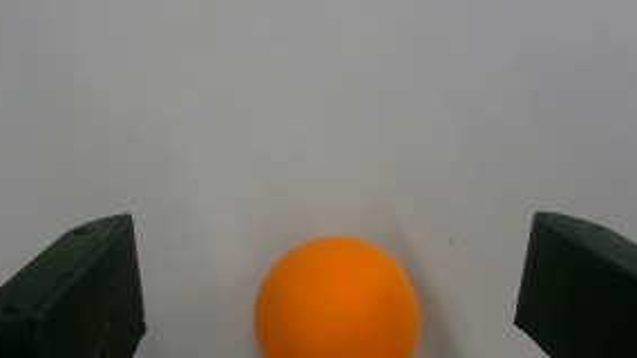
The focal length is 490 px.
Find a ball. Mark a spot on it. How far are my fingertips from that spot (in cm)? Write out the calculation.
Where the fingertips would meet: pixel (334, 278), depth ≈ 11.2 cm
Ball: pixel (334, 318), depth ≈ 11.0 cm
Forward = object depth − fingertip depth = 11.0 − 11.2 = -0.2 cm
Right of the fingertips ≈ 0.0 cm
Down from the fingertips ≈ 0.9 cm
Straight-line distance = √(forward² + right² + down²) = √((-0.2)² + 0.0² + 0.9²) = 0.9 cm
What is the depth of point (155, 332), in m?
0.142
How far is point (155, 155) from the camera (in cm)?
15.3
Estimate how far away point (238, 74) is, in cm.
15.9
